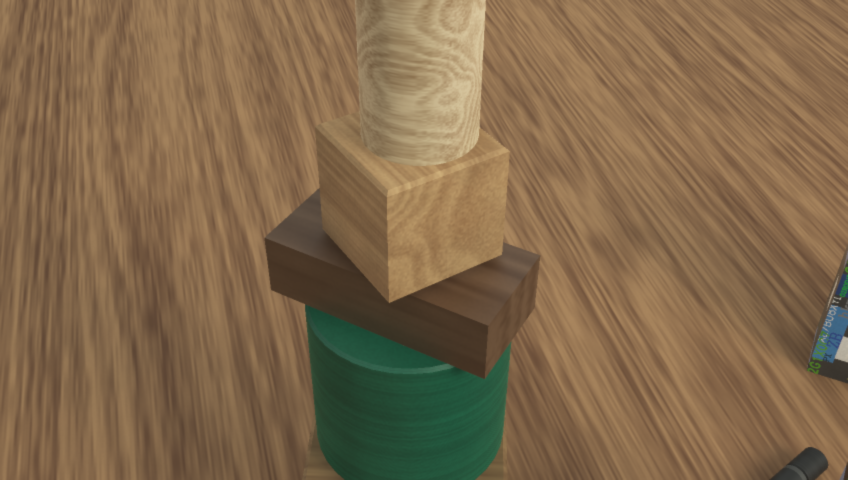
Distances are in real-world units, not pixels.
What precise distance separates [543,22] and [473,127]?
1.436 feet

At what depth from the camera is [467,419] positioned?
0.865 feet

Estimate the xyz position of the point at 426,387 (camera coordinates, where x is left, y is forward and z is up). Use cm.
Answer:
(-0.1, 24.9, -3.8)

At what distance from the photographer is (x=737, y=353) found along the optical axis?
41.0 cm

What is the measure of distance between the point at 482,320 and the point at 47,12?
520 millimetres

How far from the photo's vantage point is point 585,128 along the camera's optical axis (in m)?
0.543

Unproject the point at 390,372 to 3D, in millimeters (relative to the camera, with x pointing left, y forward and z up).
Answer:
(8, 245, -33)

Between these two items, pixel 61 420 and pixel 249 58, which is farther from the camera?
pixel 249 58

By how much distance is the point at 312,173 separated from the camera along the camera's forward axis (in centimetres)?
50.8

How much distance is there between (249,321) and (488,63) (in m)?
0.255

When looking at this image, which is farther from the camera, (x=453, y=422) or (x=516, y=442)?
(x=516, y=442)

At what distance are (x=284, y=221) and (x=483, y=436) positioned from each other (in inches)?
3.24

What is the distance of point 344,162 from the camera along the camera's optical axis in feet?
0.750

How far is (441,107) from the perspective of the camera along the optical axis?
214mm

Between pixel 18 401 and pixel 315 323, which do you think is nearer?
pixel 315 323

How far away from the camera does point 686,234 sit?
47.1 cm

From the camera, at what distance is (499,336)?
0.794 ft
